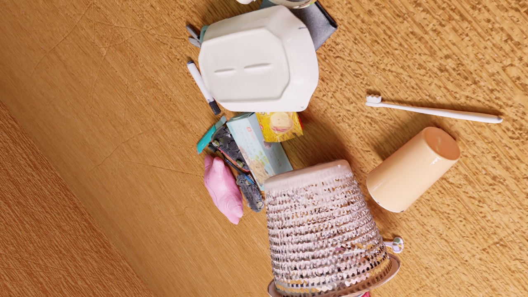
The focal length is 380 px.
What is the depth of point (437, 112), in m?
0.503
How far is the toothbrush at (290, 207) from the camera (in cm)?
84.4
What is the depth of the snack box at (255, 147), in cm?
78.0
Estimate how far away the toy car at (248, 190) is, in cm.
91.2
